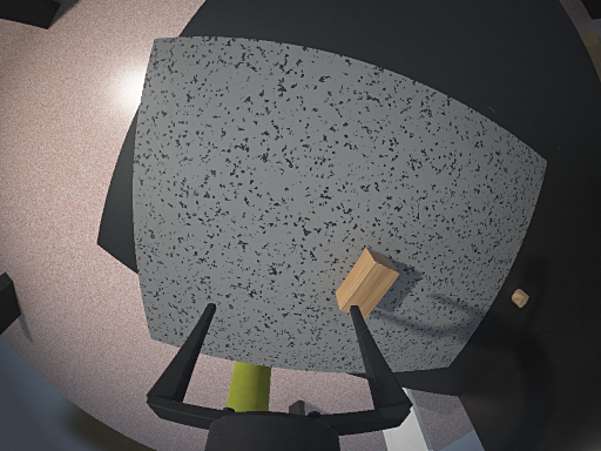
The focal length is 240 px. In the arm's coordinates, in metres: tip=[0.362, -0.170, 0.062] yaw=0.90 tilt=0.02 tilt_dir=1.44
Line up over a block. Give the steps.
Block: pixel (366, 282)
Spot straight below the gripper: (284, 257)
Gap right in the image ~ 0.077 m
Gap up in the image ~ -0.012 m
Image right, in the arm's axes = (cos(yaw), sin(yaw)) = (cos(0.90), sin(0.90)) = (0.622, 0.783)
Image up, in the arm's axes = (-sin(yaw), cos(yaw)) = (-0.783, 0.622)
Move = gap right * image right + gap up * image up = 0.077 * (0.622, 0.783) + (-0.012) * (-0.783, 0.622) = (0.057, 0.053) m
Target = tip + move = (0.362, -0.170) + (0.057, 0.053) = (0.419, -0.117) m
Length of the move = sqrt(0.057**2 + 0.053**2) = 0.078 m
Lined up already (within 0.02 m)? 0.078 >= 0.02, so no
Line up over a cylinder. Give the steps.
Cylinder: pixel (520, 297)
Spot straight below the gripper: (284, 257)
Gap right in the image ~ 0.374 m
Gap up in the image ~ -0.086 m
Image right, in the arm's axes = (cos(yaw), sin(yaw)) = (cos(0.90), sin(0.90)) = (0.622, 0.783)
Image up, in the arm's axes = (-sin(yaw), cos(yaw)) = (-0.783, 0.622)
Move = gap right * image right + gap up * image up = 0.374 * (0.622, 0.783) + (-0.086) * (-0.783, 0.622) = (0.300, 0.239) m
Target = tip + move = (0.362, -0.170) + (0.300, 0.239) = (0.662, 0.069) m
Length of the move = sqrt(0.300**2 + 0.239**2) = 0.384 m
Lined up already (within 0.02 m)? 0.384 >= 0.02, so no
